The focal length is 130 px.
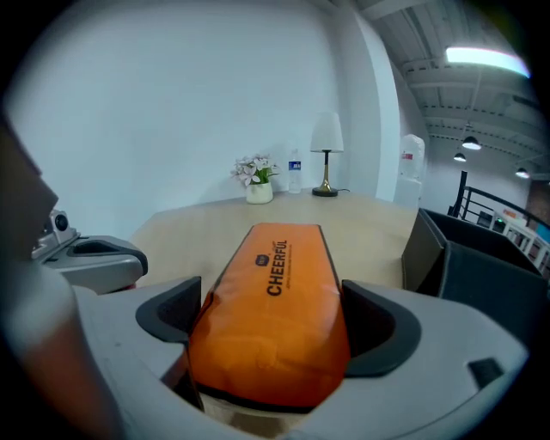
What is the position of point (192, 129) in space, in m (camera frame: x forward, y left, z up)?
(0.434, 0.347, 0.382)

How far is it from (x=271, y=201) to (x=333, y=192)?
290 mm

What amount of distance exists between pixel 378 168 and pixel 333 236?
0.84m

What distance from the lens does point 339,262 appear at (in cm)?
18.1

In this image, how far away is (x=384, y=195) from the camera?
84.7cm

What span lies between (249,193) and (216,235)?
25.5cm

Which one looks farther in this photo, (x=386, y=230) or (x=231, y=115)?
(x=231, y=115)

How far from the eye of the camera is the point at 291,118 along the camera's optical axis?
59.6 cm

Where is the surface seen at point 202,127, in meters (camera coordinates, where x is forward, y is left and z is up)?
(0.450, 0.306, 0.394)

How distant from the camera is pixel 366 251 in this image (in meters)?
0.20

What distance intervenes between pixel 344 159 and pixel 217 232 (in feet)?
3.27

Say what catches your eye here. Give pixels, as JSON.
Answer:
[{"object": "pack", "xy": [275, 318]}, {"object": "container", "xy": [481, 275]}]

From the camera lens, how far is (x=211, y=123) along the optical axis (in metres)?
0.46

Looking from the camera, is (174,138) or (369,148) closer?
(174,138)

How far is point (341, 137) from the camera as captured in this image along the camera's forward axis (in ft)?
1.54

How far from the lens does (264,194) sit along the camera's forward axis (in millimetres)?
488

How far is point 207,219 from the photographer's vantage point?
1.214ft

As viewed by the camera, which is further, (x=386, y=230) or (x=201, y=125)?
(x=201, y=125)
